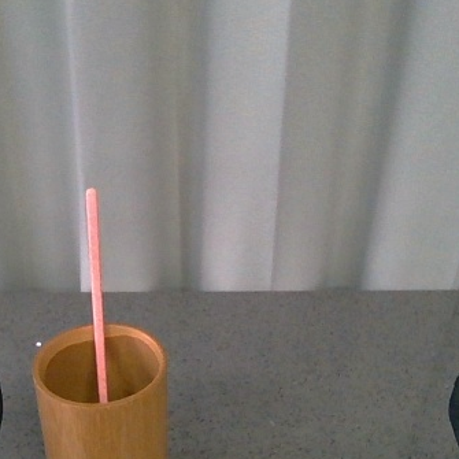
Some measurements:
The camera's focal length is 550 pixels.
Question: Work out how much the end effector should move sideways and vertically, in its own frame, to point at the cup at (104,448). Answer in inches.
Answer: left by 1.9 in, then down by 7.3 in

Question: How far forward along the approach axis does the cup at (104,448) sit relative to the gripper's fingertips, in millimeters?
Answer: approximately 148 mm

